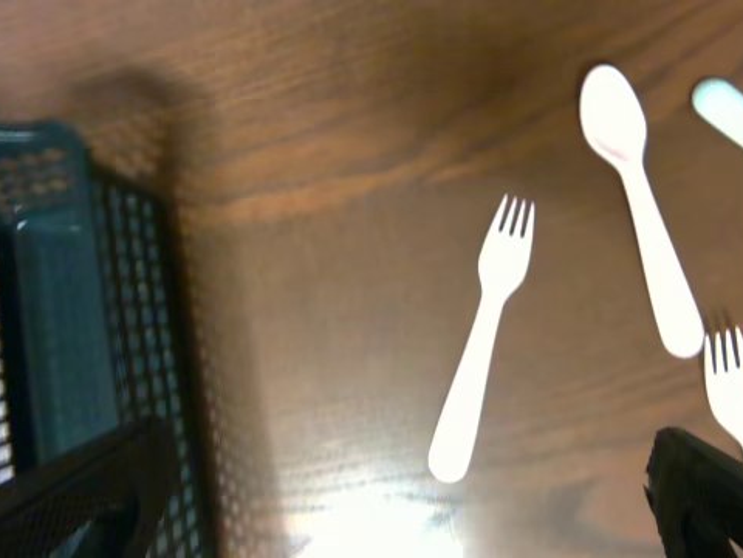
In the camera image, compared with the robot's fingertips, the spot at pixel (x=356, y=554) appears lower.
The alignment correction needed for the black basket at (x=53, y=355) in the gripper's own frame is 22 cm left and 10 cm down.
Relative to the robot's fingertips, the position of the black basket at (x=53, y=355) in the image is higher.
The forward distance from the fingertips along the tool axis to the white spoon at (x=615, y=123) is 21 cm.
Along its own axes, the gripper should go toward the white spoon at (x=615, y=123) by 11 cm right and 3 cm up.
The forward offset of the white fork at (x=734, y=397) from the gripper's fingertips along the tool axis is 14 cm.
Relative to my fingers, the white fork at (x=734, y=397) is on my right.
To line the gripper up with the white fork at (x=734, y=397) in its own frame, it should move 17 cm right and 10 cm down.
